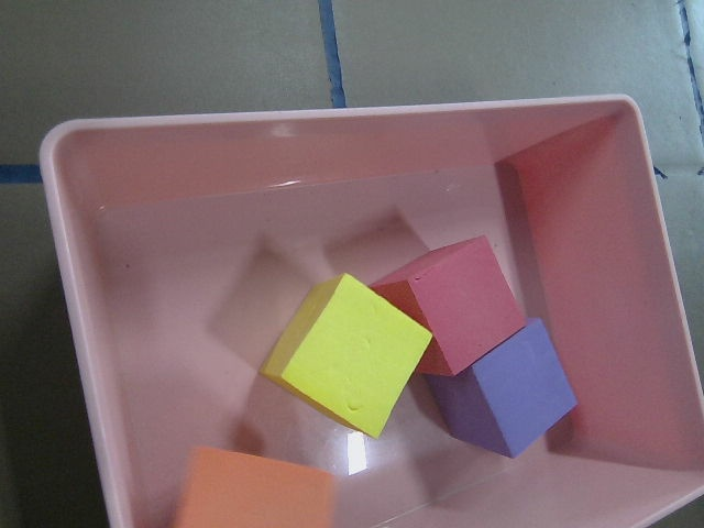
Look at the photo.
**Question:** distance from camera to point x=162, y=44?
**Answer:** 31 cm

**Question:** Could you work out the distance between point x=249, y=439 and point x=246, y=503?
**Answer:** 8 cm

**Question:** How much is the distance from point x=190, y=175 to point x=162, y=44?
**Answer:** 10 cm

**Question:** Give the depth of point x=249, y=439 relative to the camera.
**Answer:** 30 cm

**Question:** Say the depth of point x=190, y=175.
**Answer:** 26 cm

**Question:** which is nearer, point x=575, y=79 or point x=227, y=474
**Answer:** point x=227, y=474

**Question:** Of point x=246, y=503 and point x=527, y=21, is the latter farther from the camera? (Y/N)
**Answer:** Y

**Question:** If you stretched a string from point x=227, y=474 straight to point x=527, y=21, how long would it be?
**Answer:** 42 cm

